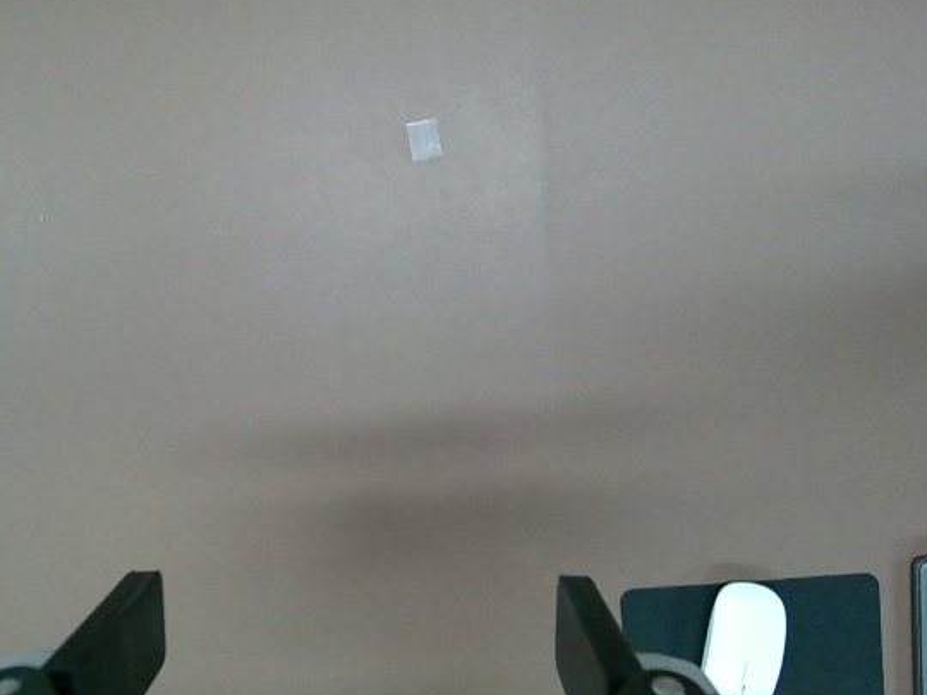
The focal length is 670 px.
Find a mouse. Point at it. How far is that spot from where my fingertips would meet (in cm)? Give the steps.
Where the fingertips would meet: at (361, 590), depth ≈ 16.4 cm
Mouse: at (747, 630), depth ≈ 52.9 cm
Ahead = object depth - fingertip depth = 52.9 - 16.4 = 36.5 cm
Right of the fingertips ≈ 28.6 cm
Down from the fingertips ≈ 17.2 cm
Straight-line distance = √(ahead² + right² + down²) = √(36.5² + 28.6² + 17.2²) = 49.5 cm
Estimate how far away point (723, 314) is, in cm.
52.2
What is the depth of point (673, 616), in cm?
54.4
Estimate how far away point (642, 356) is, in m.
0.529
